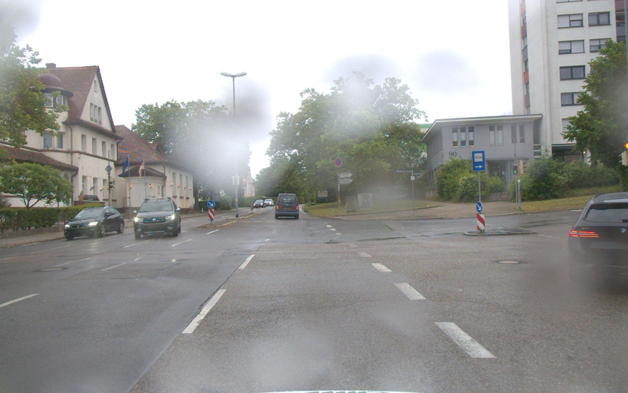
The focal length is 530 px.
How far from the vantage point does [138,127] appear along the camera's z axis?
2659 inches

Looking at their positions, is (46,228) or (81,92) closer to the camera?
(46,228)

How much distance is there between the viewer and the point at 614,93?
37480 millimetres

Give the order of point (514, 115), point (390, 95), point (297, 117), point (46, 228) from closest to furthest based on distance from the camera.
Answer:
point (46, 228) < point (297, 117) < point (514, 115) < point (390, 95)

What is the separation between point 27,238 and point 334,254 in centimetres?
2087

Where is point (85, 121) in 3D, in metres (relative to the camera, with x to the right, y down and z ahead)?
(-20.57, -6.43, 48.29)

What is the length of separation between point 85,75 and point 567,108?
48697mm

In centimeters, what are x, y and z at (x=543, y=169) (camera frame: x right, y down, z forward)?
(1832, -206, 4241)

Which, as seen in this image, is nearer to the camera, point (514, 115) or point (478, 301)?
point (478, 301)

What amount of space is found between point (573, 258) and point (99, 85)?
51.2 metres

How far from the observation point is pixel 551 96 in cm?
5635

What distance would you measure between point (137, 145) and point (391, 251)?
1922 inches

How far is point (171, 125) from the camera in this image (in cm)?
6680

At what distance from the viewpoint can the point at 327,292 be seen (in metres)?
8.86

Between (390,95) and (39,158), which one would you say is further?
(390,95)

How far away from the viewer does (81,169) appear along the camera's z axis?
4637cm

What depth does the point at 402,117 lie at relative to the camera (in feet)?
255

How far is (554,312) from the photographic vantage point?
7294 mm

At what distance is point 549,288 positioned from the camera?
322 inches

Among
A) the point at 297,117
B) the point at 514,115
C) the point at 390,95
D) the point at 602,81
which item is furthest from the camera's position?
the point at 390,95

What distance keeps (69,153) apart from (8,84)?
2303cm

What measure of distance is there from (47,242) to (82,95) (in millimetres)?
25741

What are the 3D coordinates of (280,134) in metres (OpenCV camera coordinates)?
(-3.79, -6.69, 60.80)
